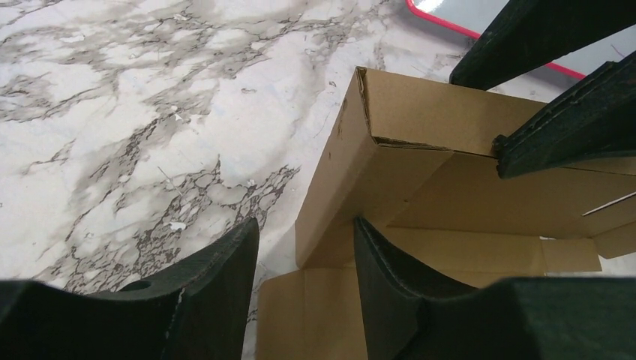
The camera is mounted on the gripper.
[request] Depth-wise, which is further back, the spot at x=523, y=105 or the spot at x=401, y=298?
[reply] The spot at x=523, y=105
[request] Depth-wise, which is further back, the spot at x=89, y=292 or the spot at x=344, y=68?
[reply] The spot at x=344, y=68
[request] Depth-wise, which is further back, the spot at x=604, y=34 or the spot at x=145, y=17?
[reply] The spot at x=145, y=17
[request] camera to the spot at x=243, y=142 distance pls
(in inches) Roughly is fine.
[reply] 9 inches
